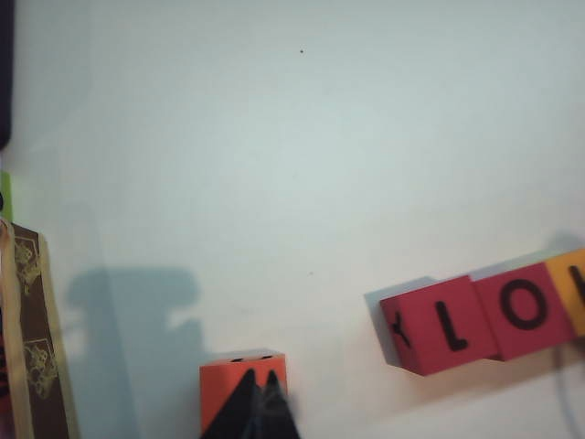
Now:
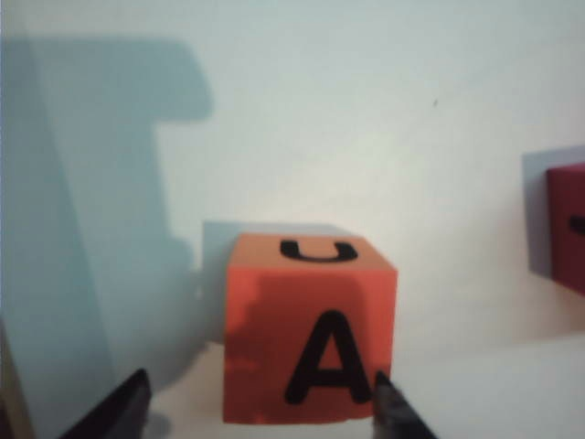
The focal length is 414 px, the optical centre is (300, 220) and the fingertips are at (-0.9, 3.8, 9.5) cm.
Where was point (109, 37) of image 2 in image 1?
[148, 267]
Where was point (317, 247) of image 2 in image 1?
[250, 357]
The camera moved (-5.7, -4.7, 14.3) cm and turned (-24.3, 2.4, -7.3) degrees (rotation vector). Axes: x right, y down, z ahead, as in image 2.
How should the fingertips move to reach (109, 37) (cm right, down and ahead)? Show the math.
Same point in image 1: (148, 267)
Lens distortion: small, but the shift is too small to rely on once the turn is undone
Depth by eye ~ 16.0 cm
Right of the camera = (x - centre x) * depth / focal length = (109 - 300) * 16.0 / 414 = -7.4 cm
Down from the camera = (y - centre y) * depth / focal length = (37 - 220) * 16.0 / 414 = -7.1 cm
Offset = (right, down, depth) - fingertips = (-7.4, -7.1, 16.0) - (-0.9, 3.8, 9.5) = (-6.5, -10.9, 6.5) cm
Between the fingers? no
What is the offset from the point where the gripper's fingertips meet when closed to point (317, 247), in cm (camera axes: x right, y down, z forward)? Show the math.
Same point in image 1: (250, 357)
Lens distortion: small
Corrected for the turn = (250, 357) rotated by (24.3, -2.4, 7.3) degrees = (229, 169)
Parallax in x = 229 - 317 = -88 px
Pixels from centre = 229 - 300 = -71 px
Depth = (focal length * move right - pixels from centre * move ahead) / parallax = (414 * (-5.7) - (-71) * 14.3) / (-88) = (-2359.8 - (-1015.3)) / (-88) = -1344.5 / (-88) = 15.3 cm
Right of the camera = (x - centre x) * depth / focal length = (317 - 300) * 15.3 / 414 = 0.6 cm
Down from the camera = (y - centre y) * depth / focal length = (247 - 220) * 15.3 / 414 = 1.0 cm
Offset = (right, down, depth) - fingertips = (0.6, 1.0, 15.3) - (-0.9, 3.8, 9.5) = (1.5, -2.8, 5.8) cm
Between the fingers? no
